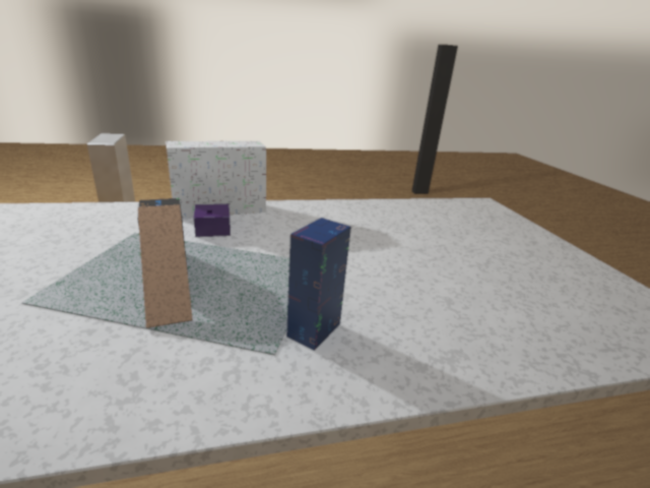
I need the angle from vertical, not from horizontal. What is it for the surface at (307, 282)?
0°
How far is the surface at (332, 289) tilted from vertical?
0°
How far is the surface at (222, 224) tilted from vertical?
0°
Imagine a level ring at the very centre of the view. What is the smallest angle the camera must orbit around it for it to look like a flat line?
26°
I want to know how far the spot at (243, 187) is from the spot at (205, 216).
15.6 centimetres
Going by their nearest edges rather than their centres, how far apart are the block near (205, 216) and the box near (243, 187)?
3.4 centimetres
